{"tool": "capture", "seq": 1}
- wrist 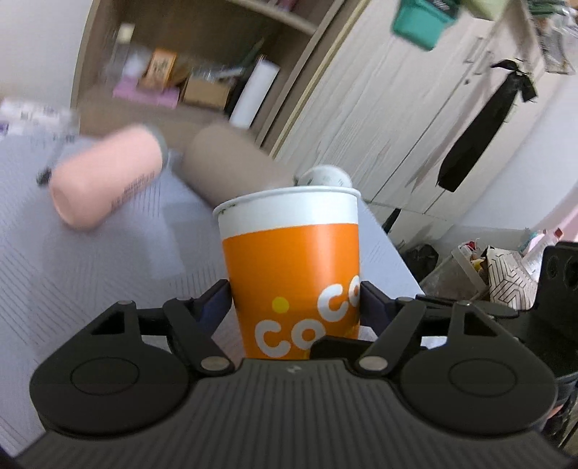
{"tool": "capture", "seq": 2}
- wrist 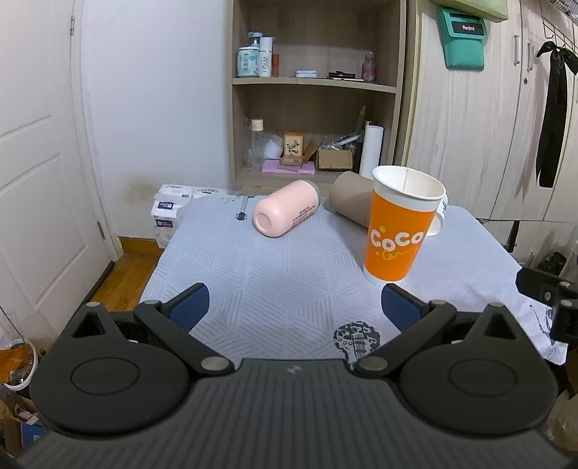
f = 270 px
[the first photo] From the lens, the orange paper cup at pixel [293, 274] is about 11.4 centimetres away.
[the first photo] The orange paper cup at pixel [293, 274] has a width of 6.6 centimetres.
